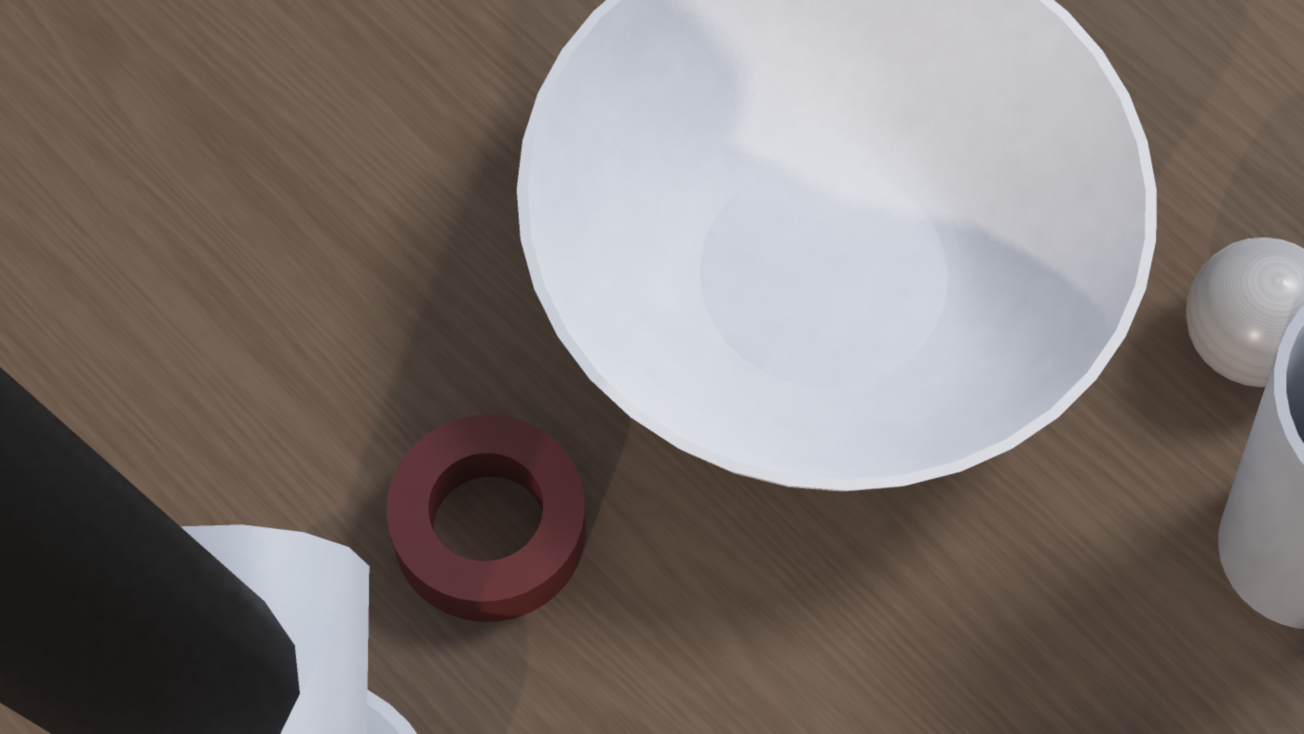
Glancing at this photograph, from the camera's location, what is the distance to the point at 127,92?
781 millimetres

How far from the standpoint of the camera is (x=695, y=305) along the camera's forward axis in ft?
2.455

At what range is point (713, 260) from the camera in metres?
0.755

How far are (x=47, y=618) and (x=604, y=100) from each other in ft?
1.105

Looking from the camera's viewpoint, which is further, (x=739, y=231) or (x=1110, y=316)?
(x=739, y=231)

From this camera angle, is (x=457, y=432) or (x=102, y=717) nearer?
(x=102, y=717)

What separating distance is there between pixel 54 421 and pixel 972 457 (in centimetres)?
30.0

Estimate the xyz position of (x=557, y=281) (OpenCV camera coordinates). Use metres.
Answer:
(-0.026, -0.024, 0.707)

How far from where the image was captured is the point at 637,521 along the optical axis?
72.7 cm

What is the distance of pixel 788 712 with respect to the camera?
2.314 feet

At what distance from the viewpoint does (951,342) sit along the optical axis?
74.3 centimetres

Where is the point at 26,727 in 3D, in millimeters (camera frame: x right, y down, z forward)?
(-172, 100, 703)

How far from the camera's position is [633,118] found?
0.749m

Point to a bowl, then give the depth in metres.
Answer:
[837,226], 0.759 metres

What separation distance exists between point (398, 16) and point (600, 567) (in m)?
0.191

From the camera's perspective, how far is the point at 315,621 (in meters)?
0.549

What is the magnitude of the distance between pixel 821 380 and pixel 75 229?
0.227 m

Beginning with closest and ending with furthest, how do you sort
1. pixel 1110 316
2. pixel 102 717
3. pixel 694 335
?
pixel 102 717 < pixel 1110 316 < pixel 694 335
